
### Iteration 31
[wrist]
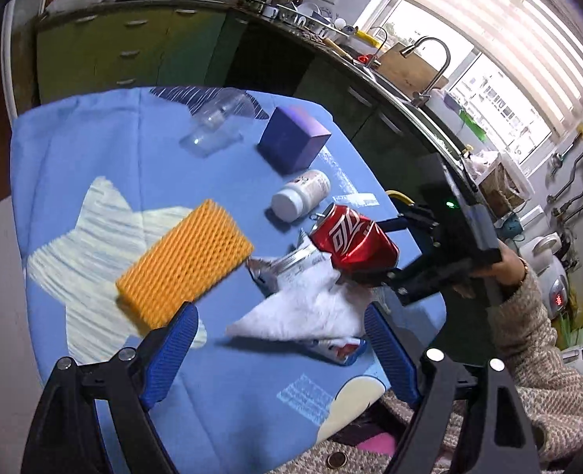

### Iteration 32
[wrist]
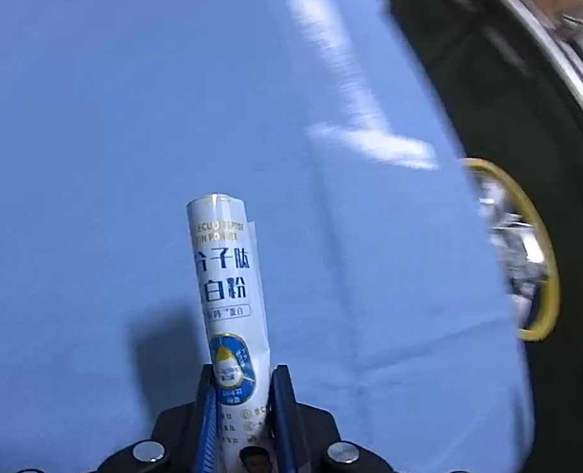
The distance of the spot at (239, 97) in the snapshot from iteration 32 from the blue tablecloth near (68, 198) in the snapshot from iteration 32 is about 5.4 inches.
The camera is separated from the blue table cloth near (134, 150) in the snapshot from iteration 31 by 10.3 inches.
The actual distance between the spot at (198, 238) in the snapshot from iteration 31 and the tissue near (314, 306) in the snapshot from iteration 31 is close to 5.2 inches.
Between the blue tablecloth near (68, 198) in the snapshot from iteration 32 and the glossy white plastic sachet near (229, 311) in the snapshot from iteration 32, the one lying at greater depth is the blue tablecloth.
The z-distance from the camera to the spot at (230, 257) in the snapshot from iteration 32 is 4.6 inches.
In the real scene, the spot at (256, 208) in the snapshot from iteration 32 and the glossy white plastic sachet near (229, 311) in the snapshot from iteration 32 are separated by 4.9 inches, point to point.
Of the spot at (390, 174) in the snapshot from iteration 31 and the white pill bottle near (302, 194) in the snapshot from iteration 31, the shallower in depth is the white pill bottle near (302, 194) in the snapshot from iteration 31.
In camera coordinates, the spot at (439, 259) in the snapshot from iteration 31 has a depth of 9.1 inches.
